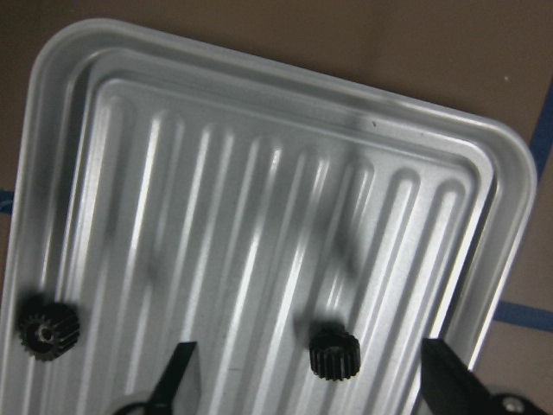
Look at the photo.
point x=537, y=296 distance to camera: 0.183 meters.
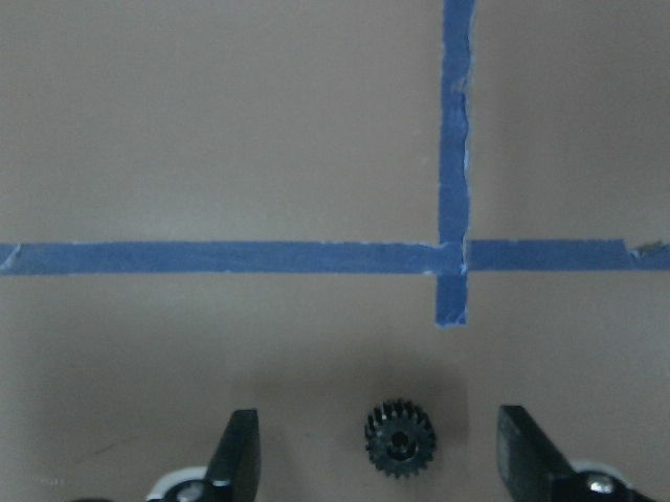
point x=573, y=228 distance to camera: 0.153 meters.
